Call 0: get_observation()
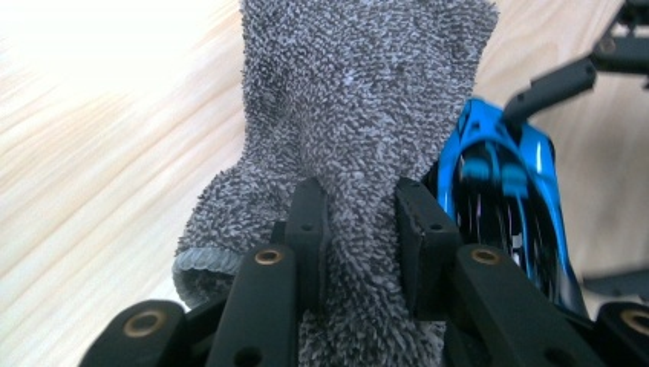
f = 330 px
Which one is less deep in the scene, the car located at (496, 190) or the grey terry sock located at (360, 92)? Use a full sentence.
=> Of the car located at (496, 190) and the grey terry sock located at (360, 92), the one in front from the camera's view is the grey terry sock.
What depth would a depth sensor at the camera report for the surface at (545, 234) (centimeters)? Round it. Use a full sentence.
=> The depth of the surface at (545, 234) is 14 centimetres.
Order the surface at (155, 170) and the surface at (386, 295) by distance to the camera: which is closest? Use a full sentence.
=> In the comparison between the surface at (155, 170) and the surface at (386, 295), the closer to the camera is the surface at (386, 295).
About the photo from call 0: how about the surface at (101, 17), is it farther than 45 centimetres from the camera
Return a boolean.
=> False
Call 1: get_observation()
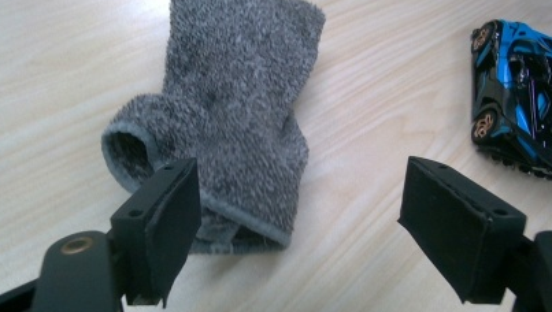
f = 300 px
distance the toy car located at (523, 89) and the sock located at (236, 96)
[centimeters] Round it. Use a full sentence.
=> The toy car located at (523, 89) and the sock located at (236, 96) sit about 19 centimetres from each other.
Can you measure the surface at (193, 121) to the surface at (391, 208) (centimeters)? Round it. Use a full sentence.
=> distance from the surface at (193, 121) to the surface at (391, 208) is roughly 12 centimetres
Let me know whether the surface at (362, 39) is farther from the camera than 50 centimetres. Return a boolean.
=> False
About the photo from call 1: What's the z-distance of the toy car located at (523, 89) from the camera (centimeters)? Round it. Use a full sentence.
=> From the look of it, the toy car located at (523, 89) is 20 centimetres from the camera.
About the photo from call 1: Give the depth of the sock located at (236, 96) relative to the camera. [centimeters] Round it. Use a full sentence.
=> Relative to the camera, the sock located at (236, 96) sits at a depth of 13 centimetres.
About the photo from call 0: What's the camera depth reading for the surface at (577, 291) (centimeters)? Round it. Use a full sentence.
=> The z-distance from the camera to the surface at (577, 291) is 14 centimetres.
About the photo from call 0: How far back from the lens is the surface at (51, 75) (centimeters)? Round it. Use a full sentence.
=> The estimated depth of the surface at (51, 75) from the camera is 17 centimetres.
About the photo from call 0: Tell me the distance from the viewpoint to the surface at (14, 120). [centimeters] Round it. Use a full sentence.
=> Measured from the camera, the surface at (14, 120) is 16 centimetres away.
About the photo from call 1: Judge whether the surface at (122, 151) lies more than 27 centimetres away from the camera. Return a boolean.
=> False
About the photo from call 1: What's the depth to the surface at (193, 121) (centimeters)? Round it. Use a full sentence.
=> Along the camera's viewing axis, the surface at (193, 121) is 15 centimetres out.
